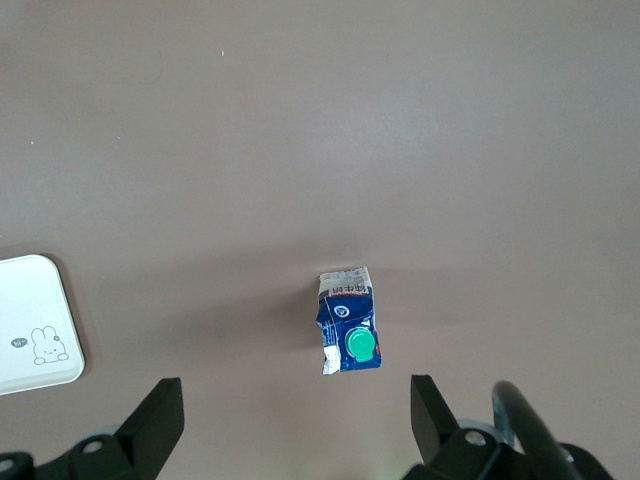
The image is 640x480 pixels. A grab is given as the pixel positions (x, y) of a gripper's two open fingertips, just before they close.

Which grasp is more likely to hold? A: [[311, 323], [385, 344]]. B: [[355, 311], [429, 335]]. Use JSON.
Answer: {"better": "A", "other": "finger_hits_object"}

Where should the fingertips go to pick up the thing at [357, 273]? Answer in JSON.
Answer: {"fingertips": [[313, 334], [385, 330]]}

